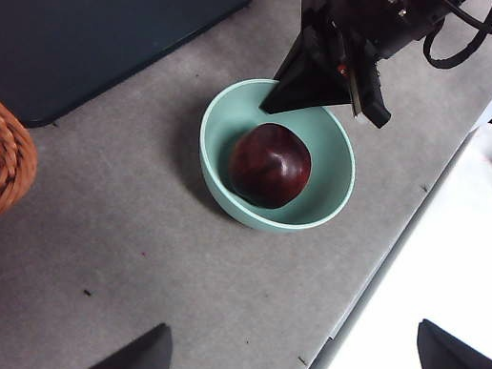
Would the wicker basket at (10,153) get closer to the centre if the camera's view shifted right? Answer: no
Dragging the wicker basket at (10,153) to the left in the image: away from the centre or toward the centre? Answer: away from the centre
